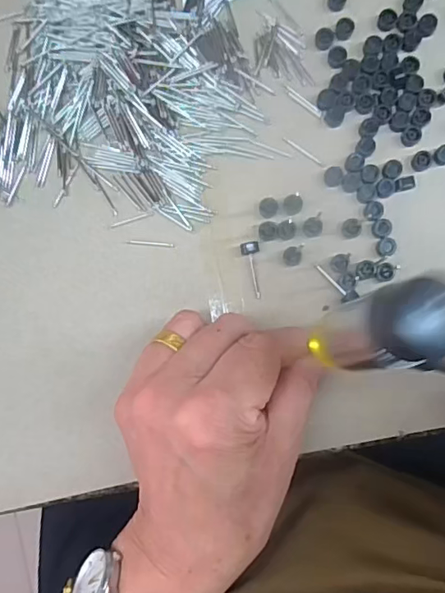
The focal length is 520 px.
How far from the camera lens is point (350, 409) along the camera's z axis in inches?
10.06

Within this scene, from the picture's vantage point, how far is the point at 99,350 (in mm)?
260

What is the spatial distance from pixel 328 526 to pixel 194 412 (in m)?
0.127

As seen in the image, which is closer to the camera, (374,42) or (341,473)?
(374,42)

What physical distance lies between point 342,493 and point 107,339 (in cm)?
15.1

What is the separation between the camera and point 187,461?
191mm

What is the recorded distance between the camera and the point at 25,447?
0.848 feet

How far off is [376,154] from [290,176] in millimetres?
43

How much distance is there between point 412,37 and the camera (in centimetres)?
26.4

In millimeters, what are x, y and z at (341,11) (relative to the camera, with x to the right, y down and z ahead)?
(59, -139, 268)

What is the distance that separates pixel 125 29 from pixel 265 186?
0.103 metres

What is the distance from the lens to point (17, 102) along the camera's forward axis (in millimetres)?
269

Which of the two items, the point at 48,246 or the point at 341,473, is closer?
the point at 48,246

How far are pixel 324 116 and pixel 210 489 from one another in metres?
0.185

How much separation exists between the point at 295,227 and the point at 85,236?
10.4 cm

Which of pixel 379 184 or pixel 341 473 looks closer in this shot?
pixel 379 184

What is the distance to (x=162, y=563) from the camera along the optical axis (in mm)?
212

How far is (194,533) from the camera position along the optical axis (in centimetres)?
20.3

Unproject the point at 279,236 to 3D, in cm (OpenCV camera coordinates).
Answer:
(2.8, -2.9, 26.1)

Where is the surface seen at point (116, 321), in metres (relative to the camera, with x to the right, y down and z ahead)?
(-0.053, 0.013, 0.261)

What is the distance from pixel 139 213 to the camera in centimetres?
26.5
